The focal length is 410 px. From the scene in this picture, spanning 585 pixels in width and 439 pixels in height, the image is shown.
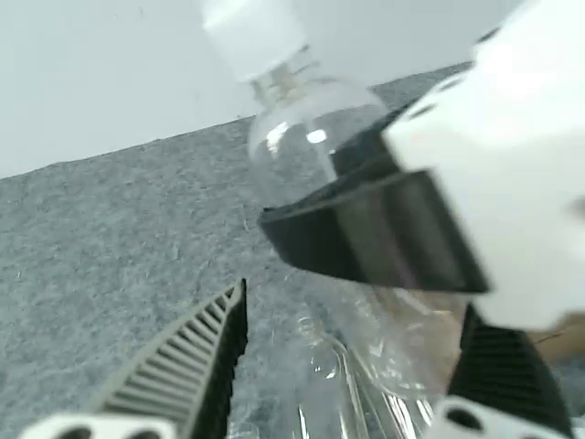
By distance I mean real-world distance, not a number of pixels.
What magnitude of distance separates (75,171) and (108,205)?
83mm

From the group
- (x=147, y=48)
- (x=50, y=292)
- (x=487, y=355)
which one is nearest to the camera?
(x=487, y=355)

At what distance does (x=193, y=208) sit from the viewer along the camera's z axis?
1.346 ft

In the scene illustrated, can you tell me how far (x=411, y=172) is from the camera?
71 millimetres

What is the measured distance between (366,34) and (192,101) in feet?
0.759

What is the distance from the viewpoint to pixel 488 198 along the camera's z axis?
2.49 inches

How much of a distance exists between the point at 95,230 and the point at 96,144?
15.3 cm

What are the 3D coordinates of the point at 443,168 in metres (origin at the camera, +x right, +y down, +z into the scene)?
(0.025, -0.009, 0.067)

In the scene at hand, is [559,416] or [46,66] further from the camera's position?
[46,66]

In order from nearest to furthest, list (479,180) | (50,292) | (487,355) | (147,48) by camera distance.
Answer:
(479,180) → (487,355) → (50,292) → (147,48)

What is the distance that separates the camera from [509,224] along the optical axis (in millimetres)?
63

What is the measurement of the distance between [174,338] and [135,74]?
44.2cm

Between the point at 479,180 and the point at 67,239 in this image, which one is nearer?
the point at 479,180

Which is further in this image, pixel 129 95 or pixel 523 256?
pixel 129 95

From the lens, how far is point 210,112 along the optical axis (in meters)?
0.524

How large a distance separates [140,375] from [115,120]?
474mm

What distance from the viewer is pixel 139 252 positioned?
0.377 meters

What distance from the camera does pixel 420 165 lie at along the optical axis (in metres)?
0.070

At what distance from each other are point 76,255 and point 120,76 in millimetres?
208

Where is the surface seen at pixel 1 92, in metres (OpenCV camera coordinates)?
(-0.308, -0.139, 0.438)

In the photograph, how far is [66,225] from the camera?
0.416 meters

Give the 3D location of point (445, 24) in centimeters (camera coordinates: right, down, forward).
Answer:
(19.6, -25.3, 52.7)

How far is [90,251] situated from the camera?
0.387 m
